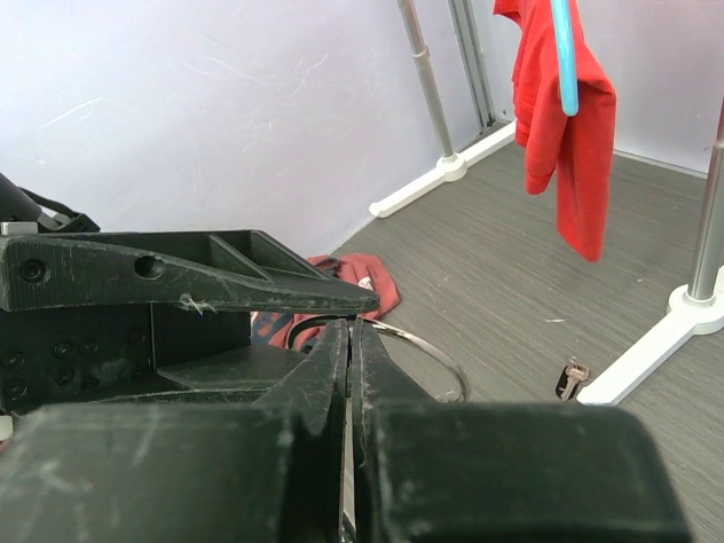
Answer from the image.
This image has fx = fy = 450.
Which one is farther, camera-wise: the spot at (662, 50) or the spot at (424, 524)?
spot at (662, 50)
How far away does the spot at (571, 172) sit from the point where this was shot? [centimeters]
44.9
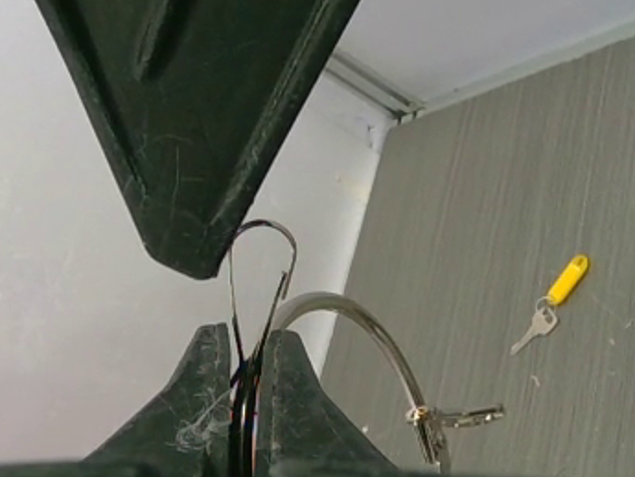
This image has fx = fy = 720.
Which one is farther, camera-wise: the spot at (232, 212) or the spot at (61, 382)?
spot at (61, 382)
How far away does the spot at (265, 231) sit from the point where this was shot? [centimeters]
86.7
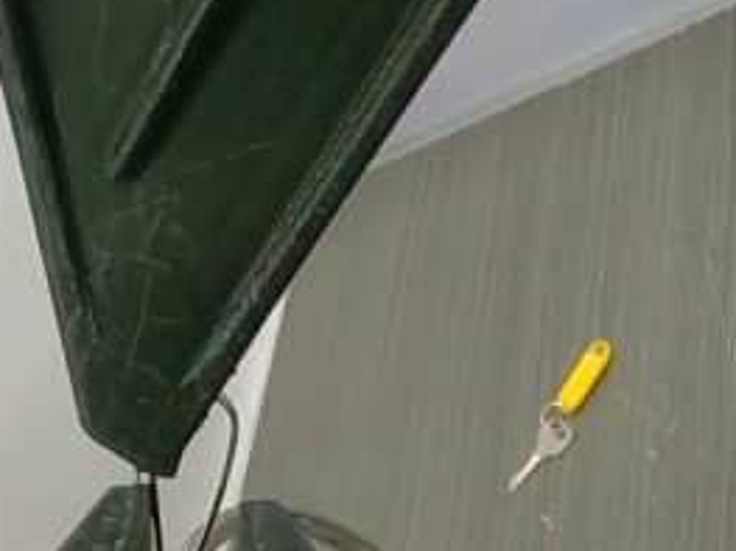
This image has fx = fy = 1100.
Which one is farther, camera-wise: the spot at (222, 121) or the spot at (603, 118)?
spot at (603, 118)
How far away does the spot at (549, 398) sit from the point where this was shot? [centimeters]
67.8
